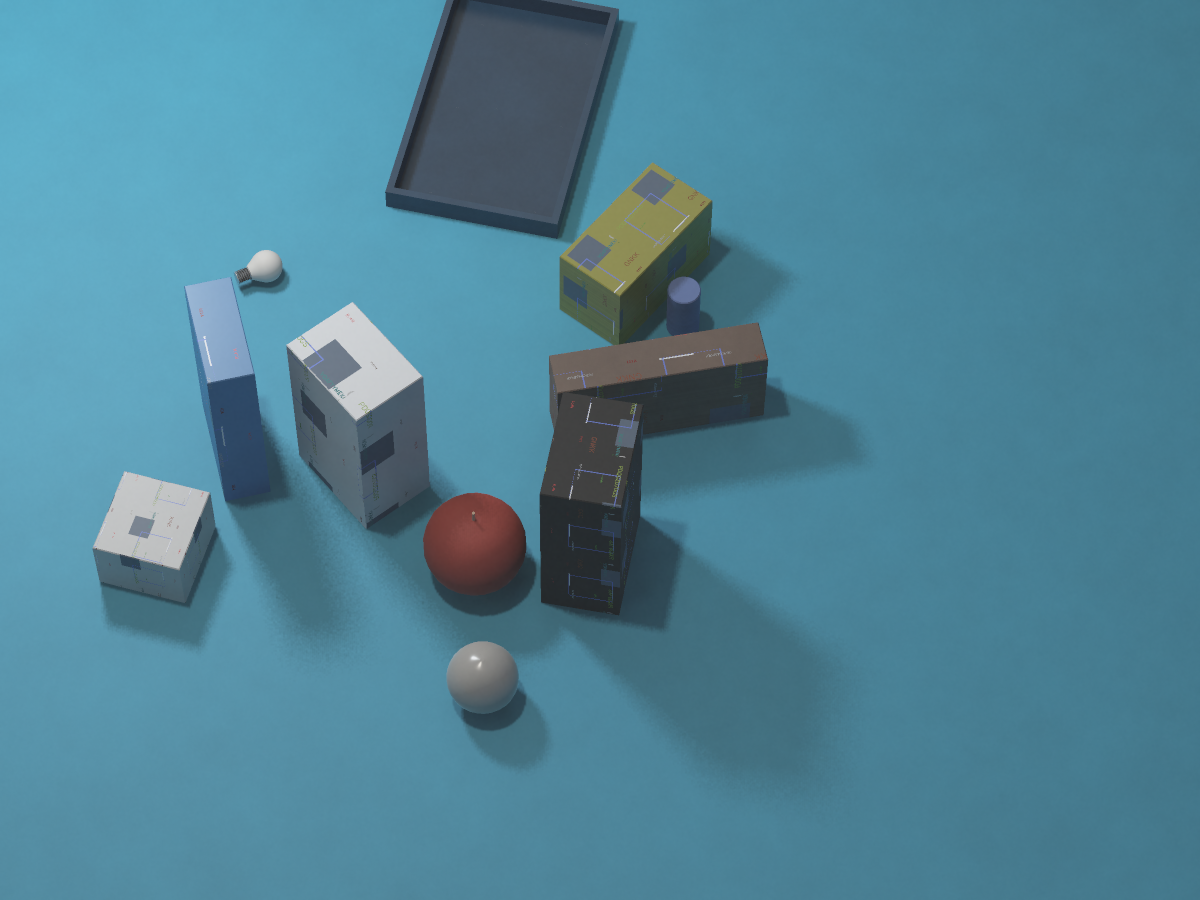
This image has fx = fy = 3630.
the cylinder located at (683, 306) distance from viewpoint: 3.00 m
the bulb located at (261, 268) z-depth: 3.05 m
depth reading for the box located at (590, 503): 2.77 m
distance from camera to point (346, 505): 2.95 m
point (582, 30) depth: 3.22 m
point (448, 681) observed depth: 2.83 m
